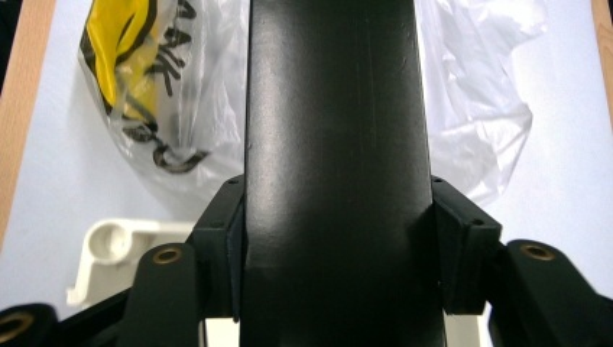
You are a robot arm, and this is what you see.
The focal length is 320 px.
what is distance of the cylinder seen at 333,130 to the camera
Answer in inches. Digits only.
3.3
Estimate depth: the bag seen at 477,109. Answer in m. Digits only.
0.223
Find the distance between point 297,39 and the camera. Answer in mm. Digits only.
91
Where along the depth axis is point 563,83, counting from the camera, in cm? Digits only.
31.2
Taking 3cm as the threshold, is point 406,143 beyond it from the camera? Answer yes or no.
yes
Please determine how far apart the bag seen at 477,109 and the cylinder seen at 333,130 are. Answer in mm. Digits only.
184
